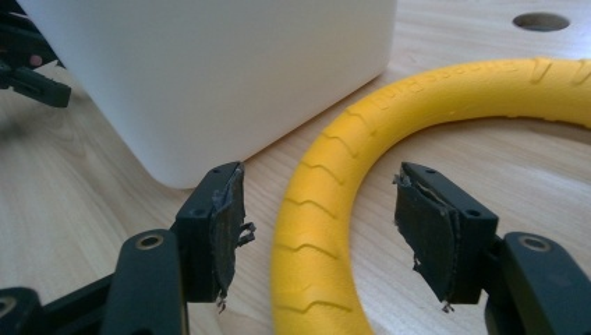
**Question:** Quick sanity check: the white bin at pixel 209,77 more than 40 centimetres out from the camera?
**Answer:** nope

**Question:** depth from camera for the point at 501,103
Roughly is fine.
**Answer:** about 22 centimetres

**Question:** For the log: distance between the white bin at pixel 209,77 and the point at 495,28? Roughly is fine.
**Answer:** about 32 centimetres

**Question:** Say the depth of the point at 495,28. Roughly is fine.
**Answer:** about 33 centimetres

**Question:** Does the camera see the point at 159,34 at a greater distance than the point at 572,190?
**Answer:** nope

**Question:** Okay, how far behind the point at 183,25 does the point at 386,180 sit? Roughly is fine.
**Answer:** about 6 centimetres

**Question:** I need the actual distance from the point at 572,190 to the point at 501,103, not the on-screen one. Roughly is fine.
**Answer:** about 7 centimetres

